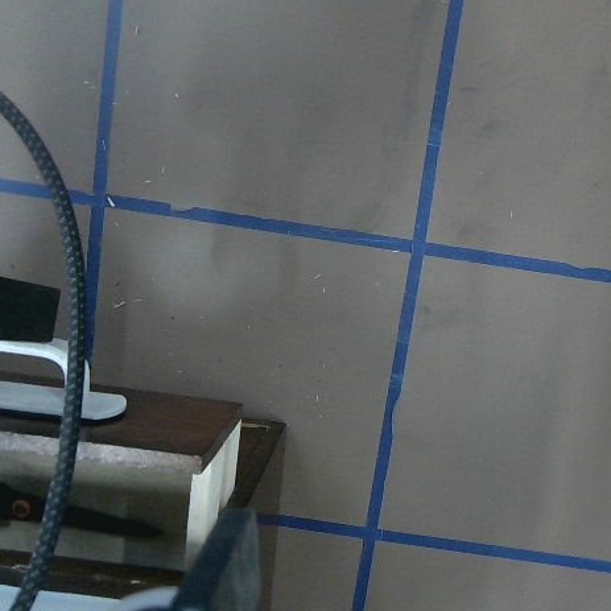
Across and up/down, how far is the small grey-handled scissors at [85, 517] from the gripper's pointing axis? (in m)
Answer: It's 0.189 m to the left and 0.087 m down.
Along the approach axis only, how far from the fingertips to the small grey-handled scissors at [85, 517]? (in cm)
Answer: Roughly 17.7 cm ahead of the tips.
